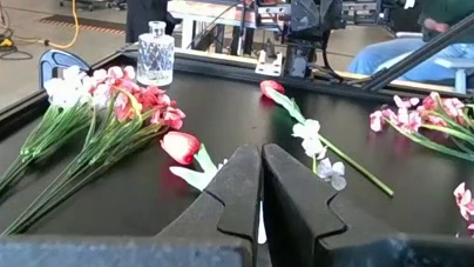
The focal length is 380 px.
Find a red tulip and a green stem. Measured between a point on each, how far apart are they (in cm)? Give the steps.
Red tulip: pixel (180, 142), depth ≈ 43.9 cm
Green stem: pixel (359, 168), depth ≈ 47.2 cm
Difference across the image ≈ 22.2 cm
Depth difference = 47.2 - 43.9 = 3.3 cm
Straight-line distance = sqrt(difference across the image^2 + depth difference^2) = sqrt(22.2^2 + 3.3^2) = 22.4 cm
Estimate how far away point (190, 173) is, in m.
0.403
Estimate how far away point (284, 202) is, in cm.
7.8
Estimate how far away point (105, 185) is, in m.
0.391
